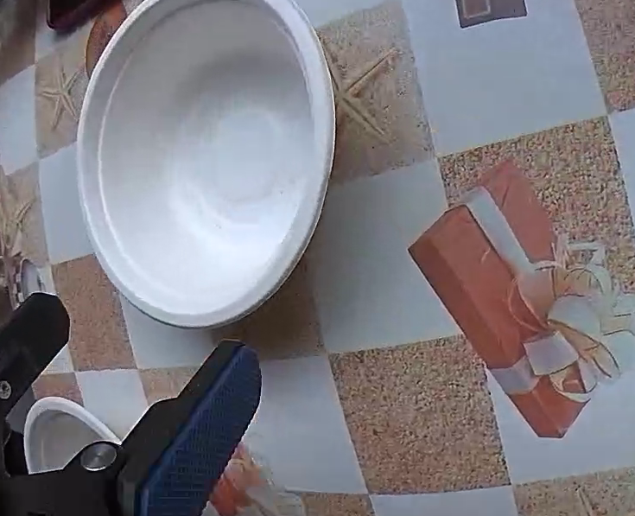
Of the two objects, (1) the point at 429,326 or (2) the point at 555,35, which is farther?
(1) the point at 429,326

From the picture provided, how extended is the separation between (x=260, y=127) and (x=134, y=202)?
0.06 metres

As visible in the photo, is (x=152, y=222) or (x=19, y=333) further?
(x=152, y=222)

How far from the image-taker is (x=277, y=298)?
21.0cm

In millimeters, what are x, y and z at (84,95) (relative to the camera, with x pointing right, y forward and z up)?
(-131, 261, 81)

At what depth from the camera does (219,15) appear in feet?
0.60

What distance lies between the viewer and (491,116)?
0.529 feet

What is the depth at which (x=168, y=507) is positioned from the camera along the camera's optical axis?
3.08 inches

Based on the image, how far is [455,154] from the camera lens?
0.554 feet

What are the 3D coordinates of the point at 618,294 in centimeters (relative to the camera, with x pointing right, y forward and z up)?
(9.3, 14.8, -1.3)

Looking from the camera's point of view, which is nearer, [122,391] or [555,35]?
[555,35]

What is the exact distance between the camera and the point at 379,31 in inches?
6.95

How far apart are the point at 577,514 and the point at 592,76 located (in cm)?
15.6

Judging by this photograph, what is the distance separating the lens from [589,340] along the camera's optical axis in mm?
155

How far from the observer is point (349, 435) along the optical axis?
203 mm

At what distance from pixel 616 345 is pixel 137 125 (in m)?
0.19

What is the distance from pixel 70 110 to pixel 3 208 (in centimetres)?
9.4

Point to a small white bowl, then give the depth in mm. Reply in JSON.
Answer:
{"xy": [60, 434], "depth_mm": 247}
